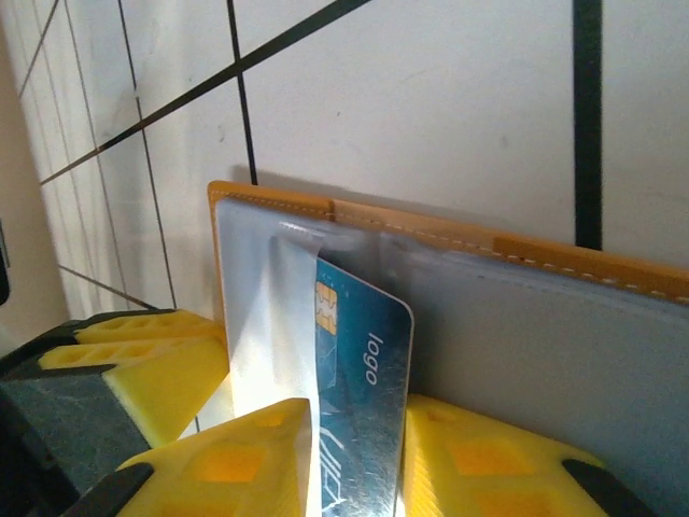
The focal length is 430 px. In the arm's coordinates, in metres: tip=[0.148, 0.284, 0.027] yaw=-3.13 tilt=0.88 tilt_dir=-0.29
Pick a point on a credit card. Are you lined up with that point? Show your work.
Credit card: at (361, 366)
Where the gripper would land if it went straight down: (355, 419)
Gap right in the picture ≈ 0.002 m
Gap up in the picture ≈ 0.014 m
Picture right, in the arm's axes = (cos(yaw), sin(yaw)) = (cos(-3.13), sin(-3.13)) = (-1.000, -0.012)
Picture up, in the arm's axes = (-sin(yaw), cos(yaw)) = (0.012, -1.000)
Move = gap right × picture right + gap up × picture up = 0.002 × (-1.000, -0.012) + 0.014 × (0.012, -1.000) = (-0.002, -0.014) m
New position = tip + move = (0.148, 0.284) + (-0.002, -0.014) = (0.146, 0.270) m
Distance to move = √((-0.002)² + (-0.014)²) = 0.014 m
Lined up (within 0.02 m)? 0.014 < 0.02, so yes
